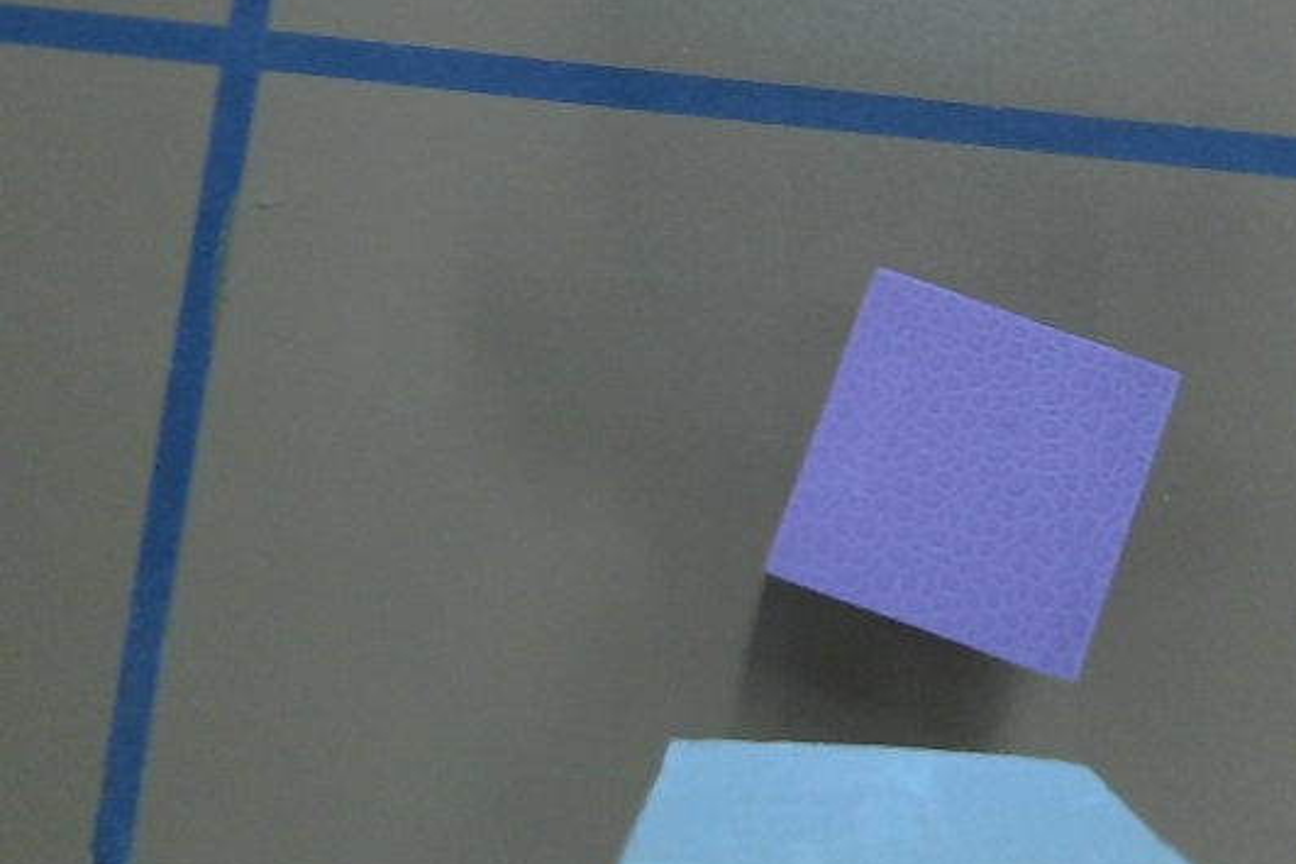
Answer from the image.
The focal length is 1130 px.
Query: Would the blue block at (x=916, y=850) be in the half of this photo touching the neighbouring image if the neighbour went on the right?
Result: yes
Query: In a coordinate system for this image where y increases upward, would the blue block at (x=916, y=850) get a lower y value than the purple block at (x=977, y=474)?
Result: yes
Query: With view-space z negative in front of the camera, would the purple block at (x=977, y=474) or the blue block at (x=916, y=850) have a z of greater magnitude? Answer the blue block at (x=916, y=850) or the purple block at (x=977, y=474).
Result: the purple block
